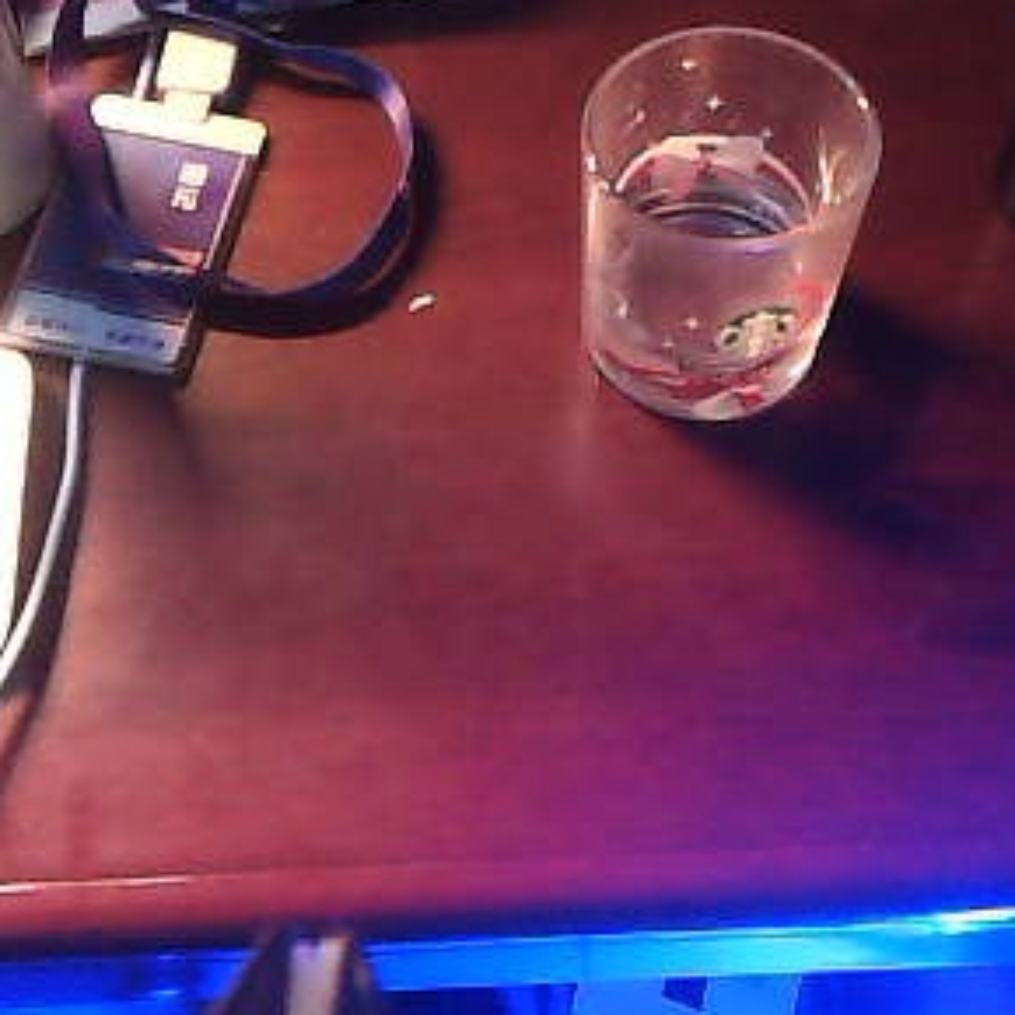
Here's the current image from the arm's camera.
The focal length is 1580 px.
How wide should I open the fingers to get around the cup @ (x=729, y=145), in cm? Something like 7.1 cm.
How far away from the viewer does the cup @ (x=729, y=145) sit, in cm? Depth: 45.8 cm.
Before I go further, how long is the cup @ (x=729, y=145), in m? Probably 0.113 m.
